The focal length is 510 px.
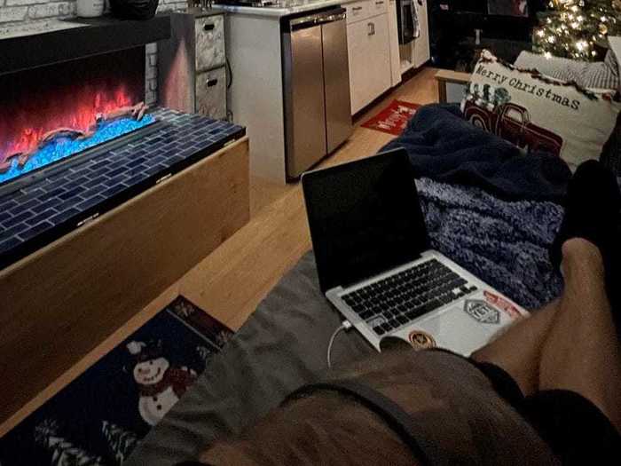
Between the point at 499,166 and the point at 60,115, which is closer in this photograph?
the point at 499,166

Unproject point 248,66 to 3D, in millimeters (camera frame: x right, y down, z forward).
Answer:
(-309, -835, 2543)

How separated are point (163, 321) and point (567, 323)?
1275mm

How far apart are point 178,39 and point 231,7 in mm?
380

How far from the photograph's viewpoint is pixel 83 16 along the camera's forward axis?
1.89 metres

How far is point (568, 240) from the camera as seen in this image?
1.14 meters

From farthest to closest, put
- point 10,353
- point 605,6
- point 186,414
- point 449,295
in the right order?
point 605,6 → point 10,353 → point 449,295 → point 186,414

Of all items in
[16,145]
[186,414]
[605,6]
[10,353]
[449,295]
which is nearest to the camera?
[186,414]

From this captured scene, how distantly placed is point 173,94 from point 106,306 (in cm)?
113

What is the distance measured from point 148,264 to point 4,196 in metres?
0.49

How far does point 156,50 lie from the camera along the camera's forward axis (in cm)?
235

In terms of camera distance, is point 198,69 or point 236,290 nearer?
point 236,290

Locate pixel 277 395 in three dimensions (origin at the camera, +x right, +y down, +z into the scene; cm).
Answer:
(-6, 27, 85)

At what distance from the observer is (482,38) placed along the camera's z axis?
175 inches

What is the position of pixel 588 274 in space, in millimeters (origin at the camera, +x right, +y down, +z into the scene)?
(559, 84, 1021)

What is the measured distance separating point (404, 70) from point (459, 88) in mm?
2263

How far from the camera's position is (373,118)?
144 inches

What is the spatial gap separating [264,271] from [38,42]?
3.53ft

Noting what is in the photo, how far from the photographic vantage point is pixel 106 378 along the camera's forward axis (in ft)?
4.90

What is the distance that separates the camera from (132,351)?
1602mm

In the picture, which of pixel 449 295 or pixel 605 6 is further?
pixel 605 6

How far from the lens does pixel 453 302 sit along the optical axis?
1.03 meters

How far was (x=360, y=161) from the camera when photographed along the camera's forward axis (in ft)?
3.84
